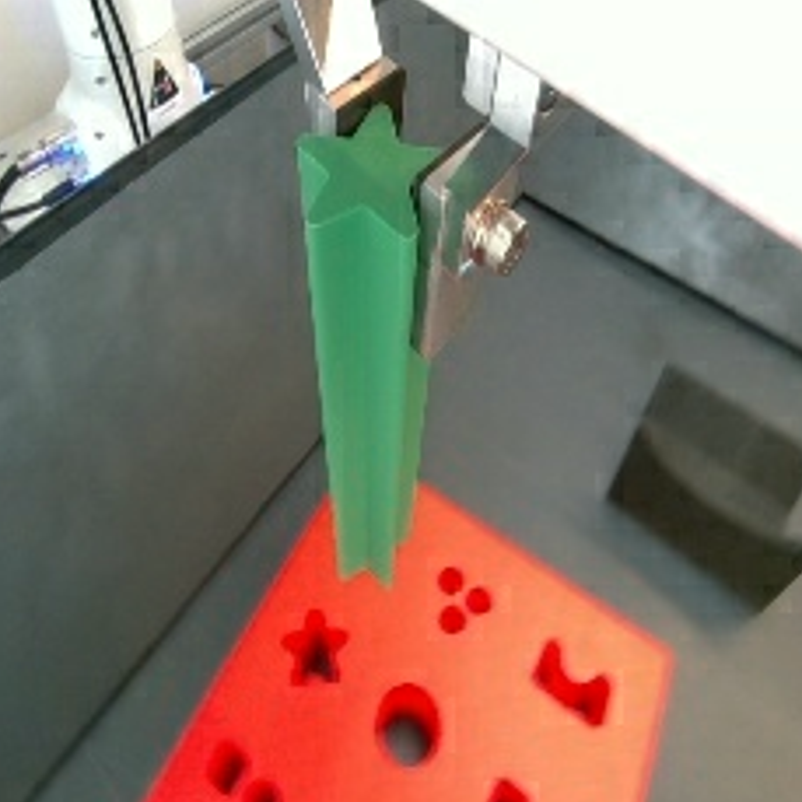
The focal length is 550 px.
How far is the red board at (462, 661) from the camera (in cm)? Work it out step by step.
True span ≈ 27.1 cm
Edge pixels: (229, 661), (670, 661)
Span in the image = 670 − 229 = 441 px
Depth = focal length × true span / span in the image = 550 × 27.1 / 441 = 33.8 cm
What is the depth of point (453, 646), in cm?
34.1
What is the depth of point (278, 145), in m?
0.458
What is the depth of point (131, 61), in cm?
50.1
